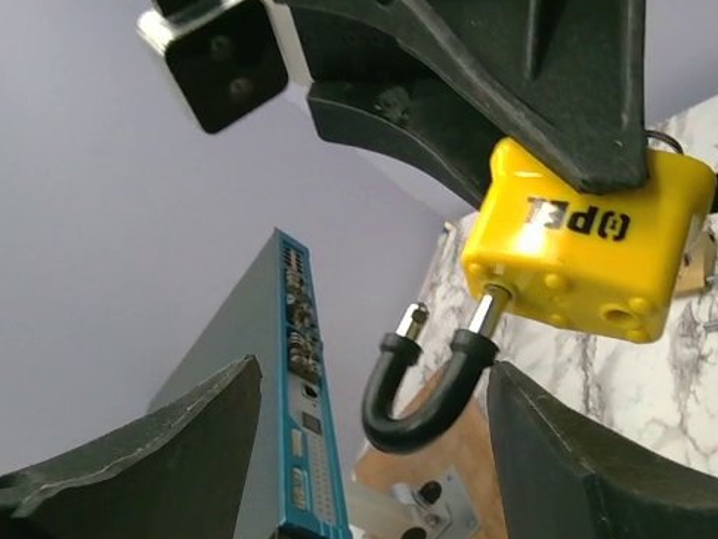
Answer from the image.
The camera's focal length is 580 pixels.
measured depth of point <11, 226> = 73 cm.
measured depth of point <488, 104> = 13 cm.
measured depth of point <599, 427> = 10 cm.
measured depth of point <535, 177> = 13 cm.
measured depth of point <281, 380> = 38 cm.
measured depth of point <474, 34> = 14 cm.
